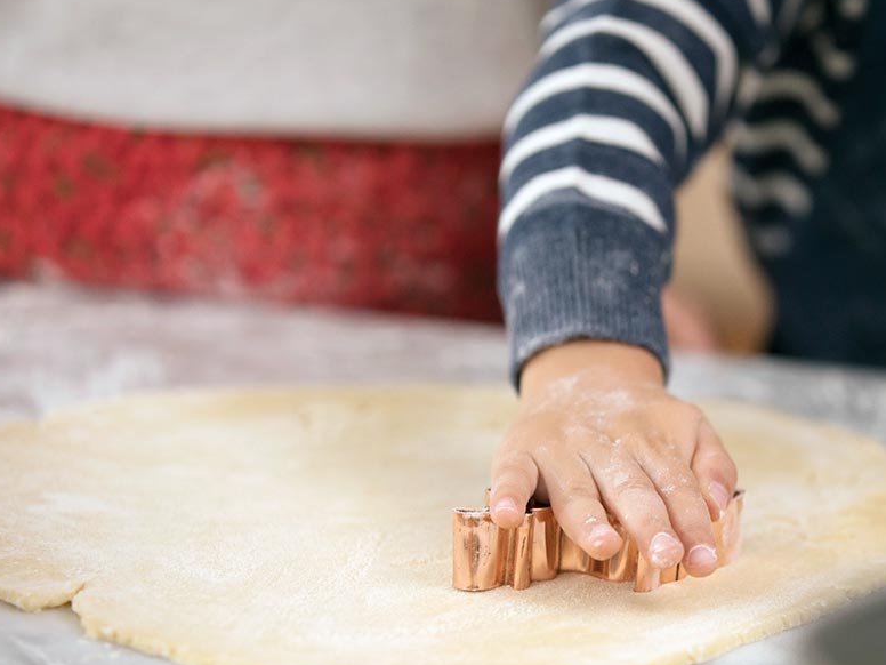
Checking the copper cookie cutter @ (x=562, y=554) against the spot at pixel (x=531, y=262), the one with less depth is the copper cookie cutter @ (x=562, y=554).
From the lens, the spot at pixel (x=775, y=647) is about 57.6 cm away.
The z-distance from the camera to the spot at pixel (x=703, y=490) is 61.9 cm.
